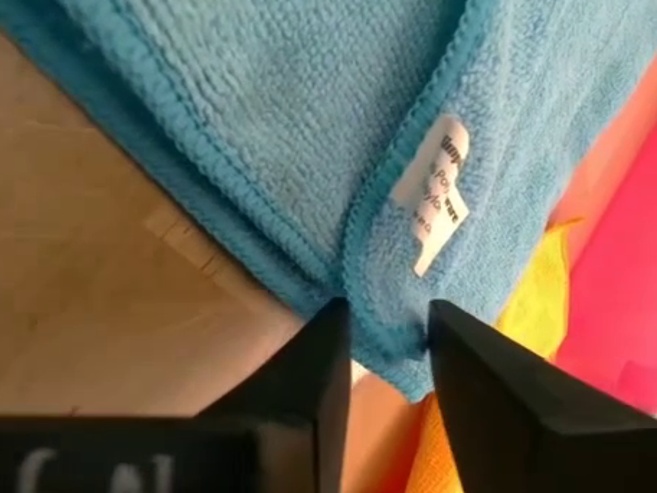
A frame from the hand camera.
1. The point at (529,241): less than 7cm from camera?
no
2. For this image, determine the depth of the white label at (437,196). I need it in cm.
10.8cm
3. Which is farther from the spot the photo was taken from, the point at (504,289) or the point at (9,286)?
the point at (504,289)
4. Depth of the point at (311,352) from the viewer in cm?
7.8cm
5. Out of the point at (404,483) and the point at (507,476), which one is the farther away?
the point at (404,483)
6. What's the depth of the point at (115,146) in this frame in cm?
6.6cm
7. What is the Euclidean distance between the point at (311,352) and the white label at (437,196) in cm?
5.0cm
